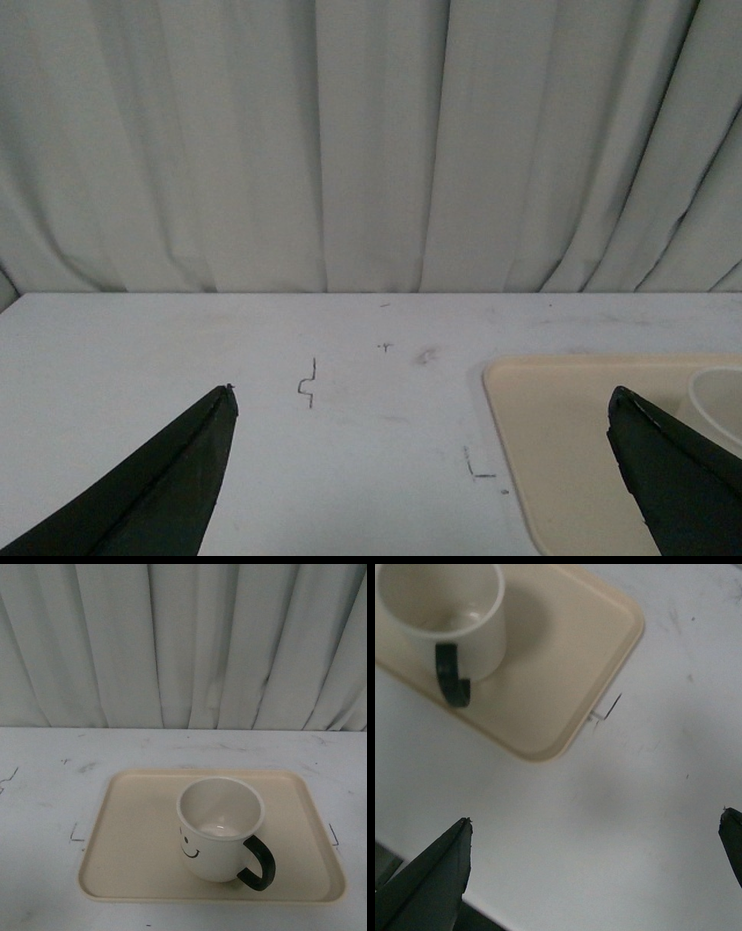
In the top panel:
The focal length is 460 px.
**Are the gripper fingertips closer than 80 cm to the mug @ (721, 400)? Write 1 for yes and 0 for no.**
1

